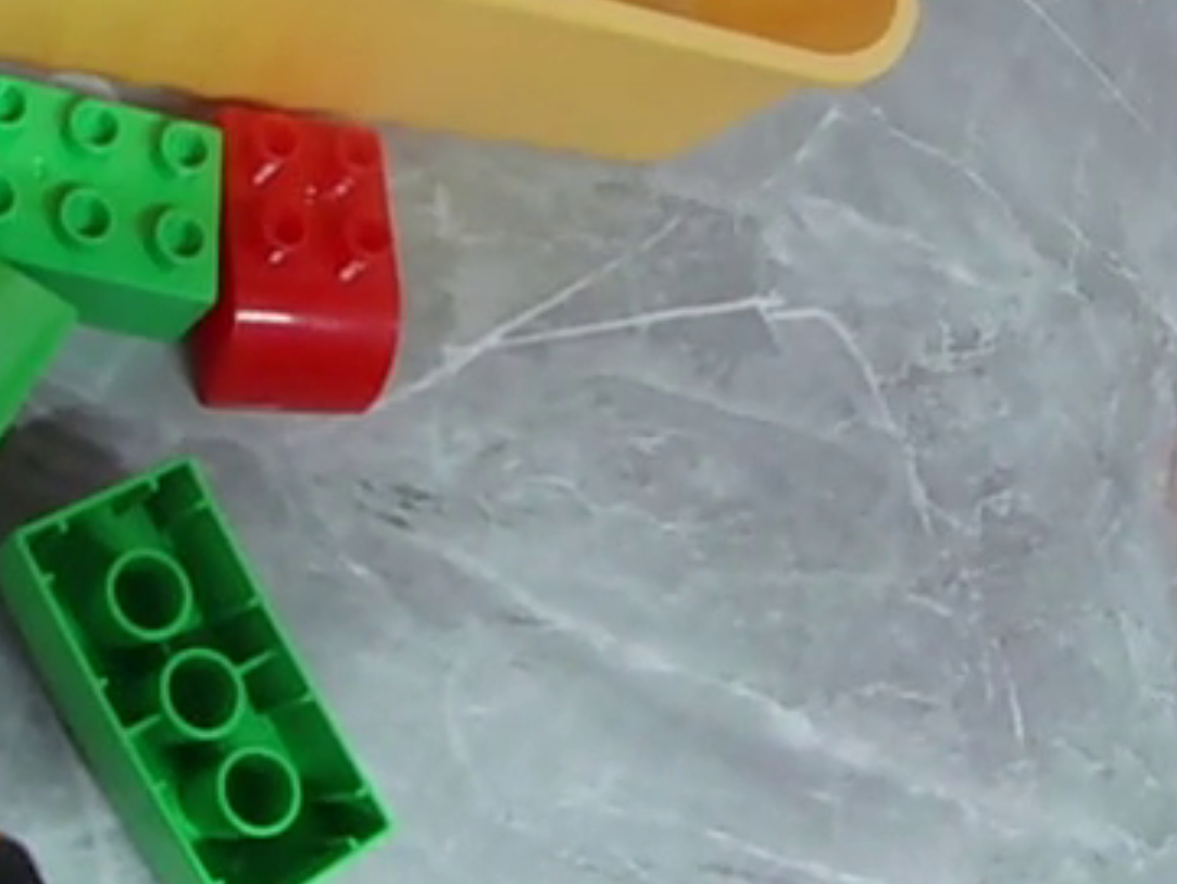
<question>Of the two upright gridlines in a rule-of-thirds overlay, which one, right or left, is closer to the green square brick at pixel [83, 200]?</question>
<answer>left</answer>
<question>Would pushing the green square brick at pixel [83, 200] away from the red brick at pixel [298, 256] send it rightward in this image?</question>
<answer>no</answer>
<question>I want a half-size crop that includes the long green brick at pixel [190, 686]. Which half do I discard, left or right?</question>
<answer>right</answer>
